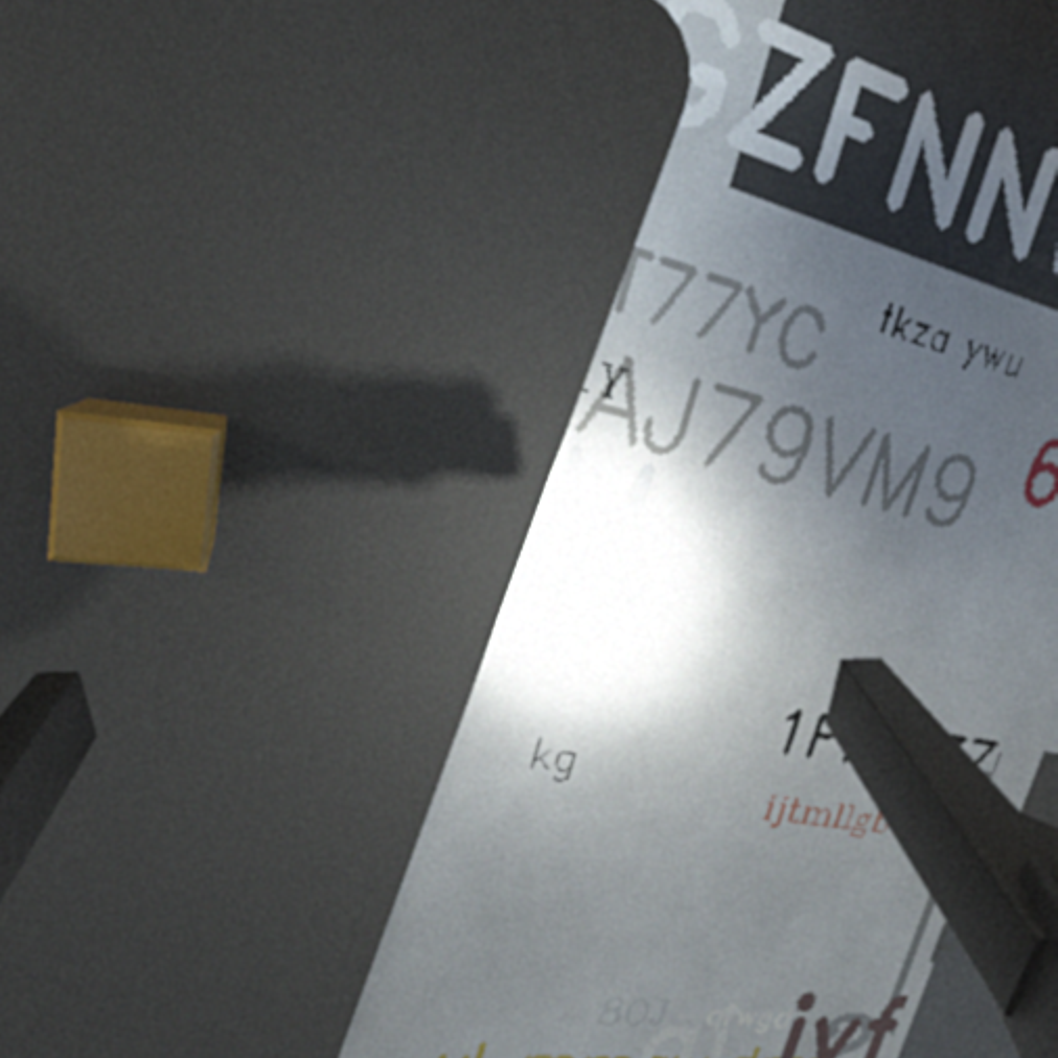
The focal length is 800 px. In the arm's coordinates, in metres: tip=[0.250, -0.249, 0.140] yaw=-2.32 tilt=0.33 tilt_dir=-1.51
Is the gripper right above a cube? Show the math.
Cube: pixel (134, 486)
Spot straight below the gripper: (395, 570)
Offset right in the picture ≈ -0.045 m
Offset up in the picture ≈ 0.025 m
Picture right, in the arm's axes = (cos(yaw), sin(yaw)) = (cos(-2.32), sin(-2.32)) = (-0.681, -0.732)
Picture up, in the arm's axes = (-sin(yaw), cos(yaw)) = (0.732, -0.681)
Move = offset right × picture right + offset up × picture up = -0.045 × (-0.681, -0.732) + 0.025 × (0.732, -0.681) = (0.049, 0.016) m
New position = tip + move = (0.250, -0.249) + (0.049, 0.016) = (0.299, -0.233) m
Length of the move = √(0.049² + 0.016²) = 0.052 m
Lined up (within 0.02 m)? 0.052 ≥ 0.02, so no
